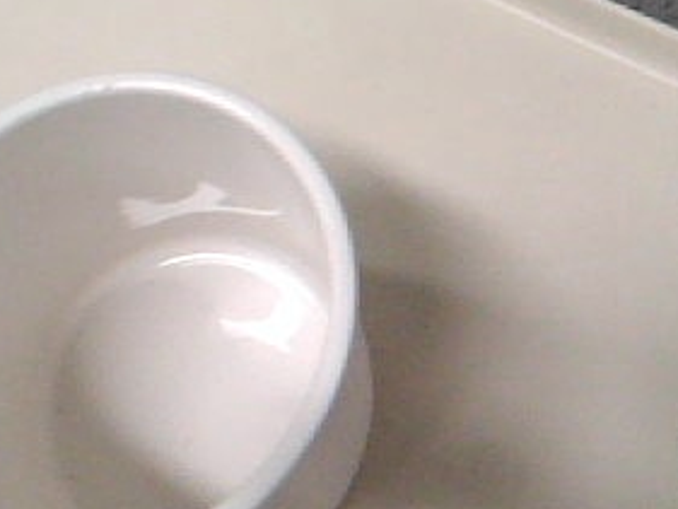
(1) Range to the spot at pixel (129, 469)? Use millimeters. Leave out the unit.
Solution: 300
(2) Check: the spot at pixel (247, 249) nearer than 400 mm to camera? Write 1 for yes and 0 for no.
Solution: 1
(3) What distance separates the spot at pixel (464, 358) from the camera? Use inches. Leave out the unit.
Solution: 11.8
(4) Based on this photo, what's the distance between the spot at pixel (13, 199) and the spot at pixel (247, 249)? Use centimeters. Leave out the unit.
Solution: 7.2
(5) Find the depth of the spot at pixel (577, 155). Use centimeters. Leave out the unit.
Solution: 31.4
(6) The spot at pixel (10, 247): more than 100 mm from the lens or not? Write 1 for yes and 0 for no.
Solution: 1
